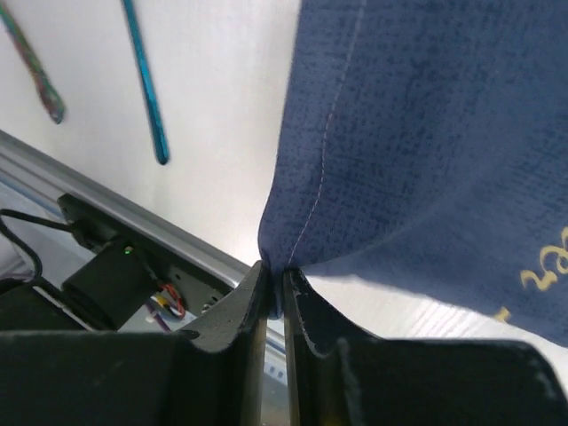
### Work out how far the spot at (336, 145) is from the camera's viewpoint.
about 0.132 m

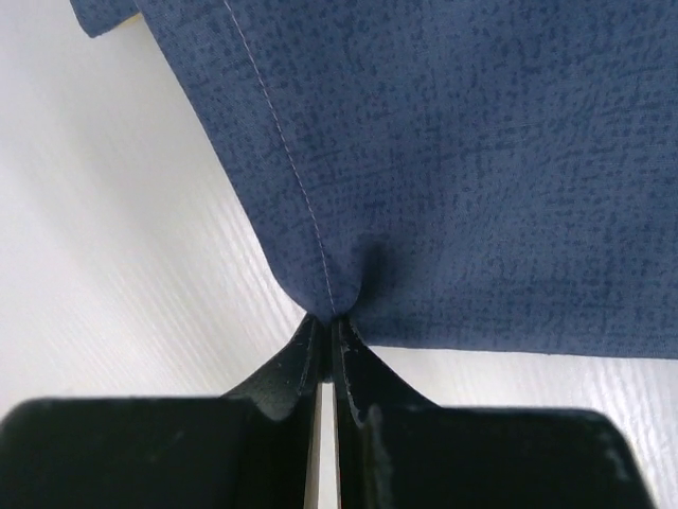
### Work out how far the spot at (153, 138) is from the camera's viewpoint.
about 0.132 m

